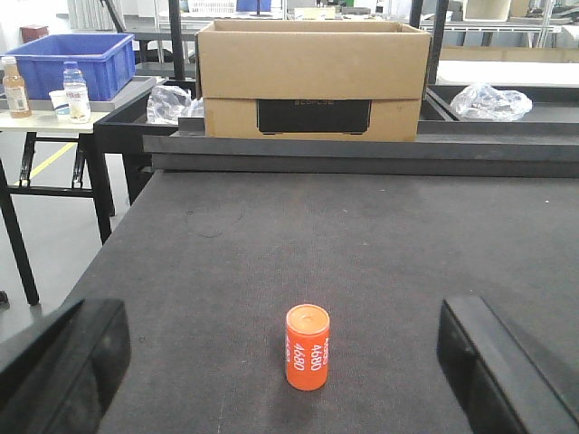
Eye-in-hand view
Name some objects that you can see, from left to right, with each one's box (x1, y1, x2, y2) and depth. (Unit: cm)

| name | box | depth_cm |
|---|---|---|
| blue plastic crate | [6, 33, 136, 101] | 148.4 |
| white cup | [49, 90, 70, 122] | 139.3 |
| clear plastic bottle | [63, 61, 91, 123] | 133.5 |
| clear plastic bag | [147, 85, 204, 125] | 144.1 |
| cardboard box | [197, 20, 430, 141] | 90.5 |
| orange cylindrical bottle | [286, 304, 330, 391] | 45.1 |
| clear plastic bag | [451, 83, 533, 121] | 165.5 |

